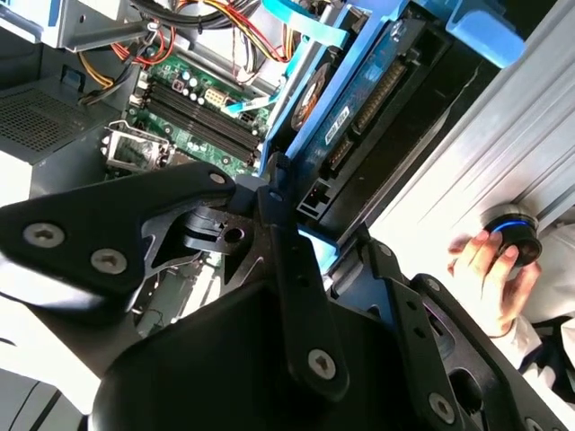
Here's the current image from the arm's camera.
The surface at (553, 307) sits 624 mm from the camera.
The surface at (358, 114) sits 118 mm from the camera.
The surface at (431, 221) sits 456 mm from the camera.
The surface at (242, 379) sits 62 mm from the camera.
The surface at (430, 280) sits 118 mm from the camera.
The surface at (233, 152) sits 409 mm from the camera.
